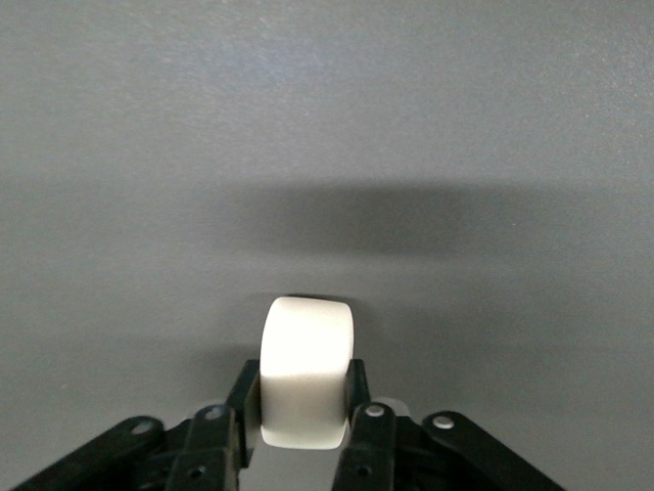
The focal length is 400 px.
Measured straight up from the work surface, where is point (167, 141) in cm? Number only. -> 0.0
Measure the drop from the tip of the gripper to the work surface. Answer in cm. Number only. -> 1.8
